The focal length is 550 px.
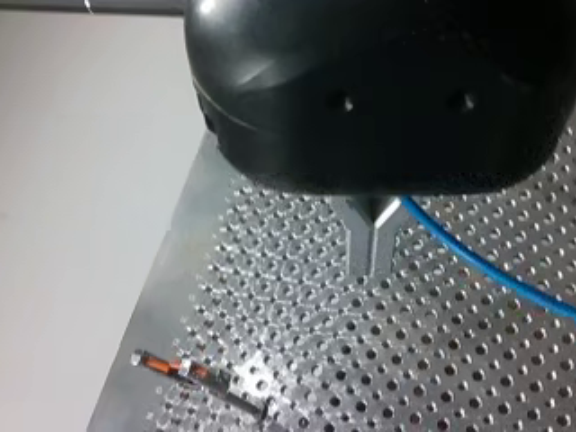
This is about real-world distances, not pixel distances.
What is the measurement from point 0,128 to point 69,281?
0.818 ft

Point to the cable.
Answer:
(524,294)

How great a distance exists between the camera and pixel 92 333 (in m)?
0.506

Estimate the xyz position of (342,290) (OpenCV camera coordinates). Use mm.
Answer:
(45, 62, 450)

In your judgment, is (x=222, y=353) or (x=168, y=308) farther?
(x=168, y=308)

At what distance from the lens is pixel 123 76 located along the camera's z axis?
0.670m

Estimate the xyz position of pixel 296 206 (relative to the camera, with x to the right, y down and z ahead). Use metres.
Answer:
(0.007, -0.009, 0.498)

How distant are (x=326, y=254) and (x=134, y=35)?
0.413 m

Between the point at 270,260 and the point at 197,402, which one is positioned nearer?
the point at 197,402

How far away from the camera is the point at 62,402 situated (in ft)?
1.587

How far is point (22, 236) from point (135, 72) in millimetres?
227

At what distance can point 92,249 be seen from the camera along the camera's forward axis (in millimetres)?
552

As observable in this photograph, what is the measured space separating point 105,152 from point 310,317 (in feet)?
1.031

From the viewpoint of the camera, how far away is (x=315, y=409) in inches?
16.01

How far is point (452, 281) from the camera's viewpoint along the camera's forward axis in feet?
1.422

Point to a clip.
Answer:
(197, 373)

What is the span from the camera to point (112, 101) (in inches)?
25.66

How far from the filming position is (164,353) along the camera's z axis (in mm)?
460

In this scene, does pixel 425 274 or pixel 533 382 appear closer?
pixel 533 382
